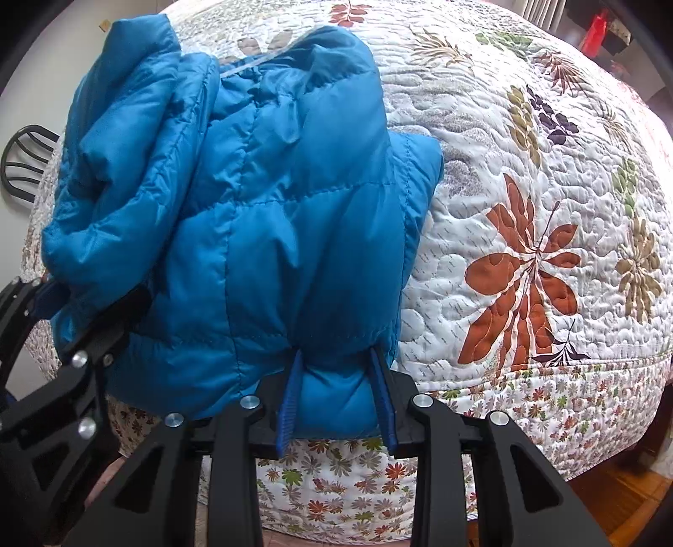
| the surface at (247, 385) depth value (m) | 0.11 |
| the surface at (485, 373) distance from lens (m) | 0.15 |
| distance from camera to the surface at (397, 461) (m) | 0.13 |
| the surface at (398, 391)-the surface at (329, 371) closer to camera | surface at (398, 391) |
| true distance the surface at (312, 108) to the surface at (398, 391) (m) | 0.12 |
